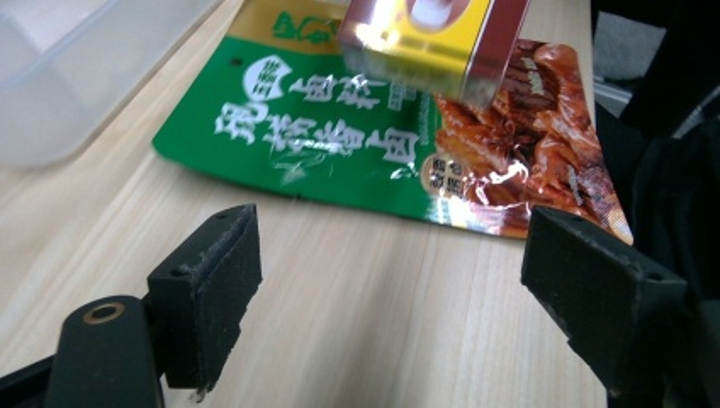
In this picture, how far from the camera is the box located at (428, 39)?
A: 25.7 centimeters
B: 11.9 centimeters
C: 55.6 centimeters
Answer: B
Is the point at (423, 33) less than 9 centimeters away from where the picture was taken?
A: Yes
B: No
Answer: B
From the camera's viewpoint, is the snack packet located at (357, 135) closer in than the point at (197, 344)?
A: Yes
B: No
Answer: B
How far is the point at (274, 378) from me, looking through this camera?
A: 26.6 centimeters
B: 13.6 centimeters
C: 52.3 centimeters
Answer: B
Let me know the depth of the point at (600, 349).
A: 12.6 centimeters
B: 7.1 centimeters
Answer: B
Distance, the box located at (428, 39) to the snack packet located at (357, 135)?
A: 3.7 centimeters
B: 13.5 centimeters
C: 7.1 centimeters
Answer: C
